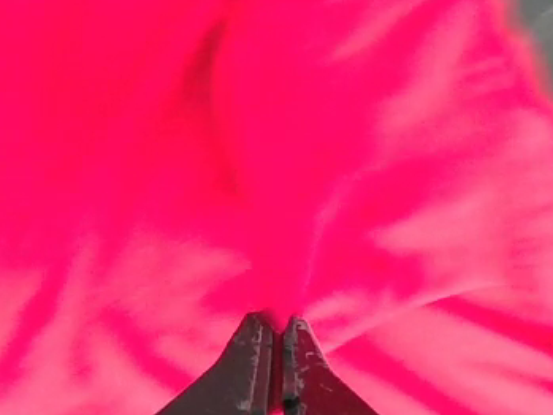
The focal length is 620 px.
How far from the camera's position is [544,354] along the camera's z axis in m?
0.285

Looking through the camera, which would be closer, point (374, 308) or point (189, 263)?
point (189, 263)

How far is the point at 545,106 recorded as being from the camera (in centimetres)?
24.9

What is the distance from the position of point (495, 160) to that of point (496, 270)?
48 millimetres

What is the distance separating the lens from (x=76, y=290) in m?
0.212

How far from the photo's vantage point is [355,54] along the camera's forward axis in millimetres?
212

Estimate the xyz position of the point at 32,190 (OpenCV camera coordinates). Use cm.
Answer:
(-7.7, -0.5, 19.6)

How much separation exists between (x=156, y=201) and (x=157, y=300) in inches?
1.45

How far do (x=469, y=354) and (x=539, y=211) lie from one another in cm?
7.0

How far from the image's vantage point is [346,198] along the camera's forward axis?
0.721 ft

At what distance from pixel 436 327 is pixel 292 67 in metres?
0.131

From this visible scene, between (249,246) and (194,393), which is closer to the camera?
(194,393)

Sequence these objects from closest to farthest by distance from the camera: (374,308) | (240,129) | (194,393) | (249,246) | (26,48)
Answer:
(194,393)
(26,48)
(240,129)
(249,246)
(374,308)

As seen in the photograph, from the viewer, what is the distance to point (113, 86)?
0.637 ft

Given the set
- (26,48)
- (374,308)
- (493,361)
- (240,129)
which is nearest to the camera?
(26,48)

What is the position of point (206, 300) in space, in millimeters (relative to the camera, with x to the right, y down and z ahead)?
(-26, 34, 226)

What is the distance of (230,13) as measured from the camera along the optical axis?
0.199 metres

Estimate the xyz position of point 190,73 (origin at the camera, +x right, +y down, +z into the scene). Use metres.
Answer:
(-0.027, -0.042, 0.200)

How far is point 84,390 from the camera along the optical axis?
0.220m

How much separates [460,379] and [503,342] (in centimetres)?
2.6

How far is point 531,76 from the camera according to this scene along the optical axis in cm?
24.2

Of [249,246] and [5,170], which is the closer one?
[5,170]

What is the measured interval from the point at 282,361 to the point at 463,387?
195mm
